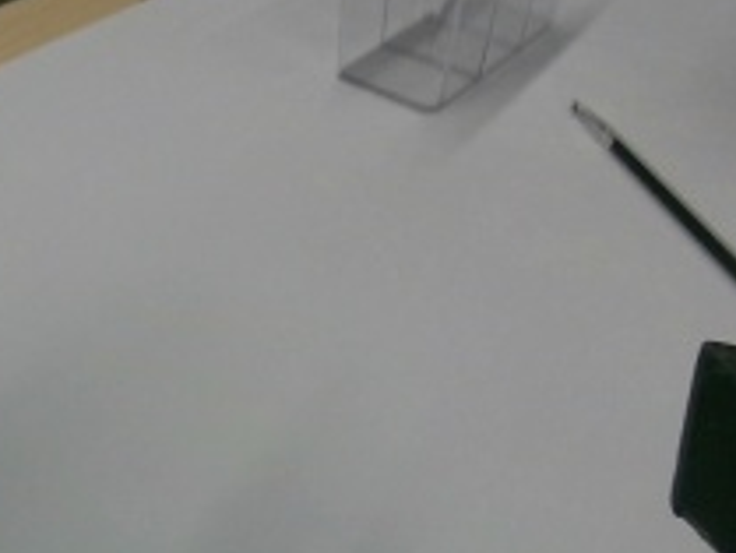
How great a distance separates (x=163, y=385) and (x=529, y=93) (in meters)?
0.24

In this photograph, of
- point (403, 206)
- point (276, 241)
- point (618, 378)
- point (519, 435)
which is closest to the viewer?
point (519, 435)

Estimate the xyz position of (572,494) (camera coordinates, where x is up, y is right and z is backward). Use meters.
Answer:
(-0.063, 0.057, -0.226)

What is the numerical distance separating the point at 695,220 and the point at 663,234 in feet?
0.05

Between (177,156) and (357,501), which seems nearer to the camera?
(357,501)

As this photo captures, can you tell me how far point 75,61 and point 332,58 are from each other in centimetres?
13.3

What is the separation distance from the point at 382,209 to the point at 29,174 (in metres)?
0.15

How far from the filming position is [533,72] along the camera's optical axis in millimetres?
408

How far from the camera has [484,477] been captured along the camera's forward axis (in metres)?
0.23

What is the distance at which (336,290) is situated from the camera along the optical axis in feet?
0.91

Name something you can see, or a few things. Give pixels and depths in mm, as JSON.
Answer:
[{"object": "thin brush", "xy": [688, 220], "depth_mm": 324}]

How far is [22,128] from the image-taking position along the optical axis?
336mm

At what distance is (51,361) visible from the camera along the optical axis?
0.24m

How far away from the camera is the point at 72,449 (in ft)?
0.71

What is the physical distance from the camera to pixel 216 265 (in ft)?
0.93

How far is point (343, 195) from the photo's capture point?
32.0 cm

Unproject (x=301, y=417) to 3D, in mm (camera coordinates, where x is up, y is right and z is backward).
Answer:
(-44, -21, -235)

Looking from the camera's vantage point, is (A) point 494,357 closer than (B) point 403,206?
Yes
